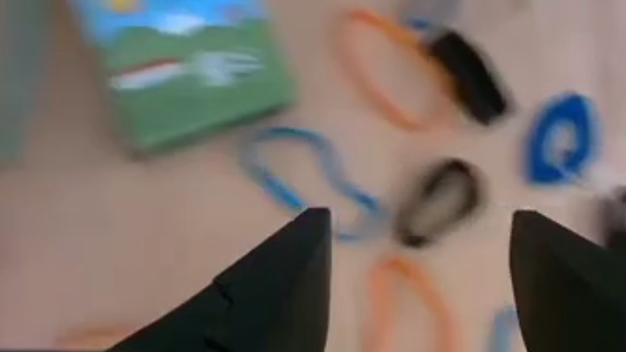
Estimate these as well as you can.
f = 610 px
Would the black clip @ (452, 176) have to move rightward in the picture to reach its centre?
no

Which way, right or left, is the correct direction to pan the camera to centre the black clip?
right

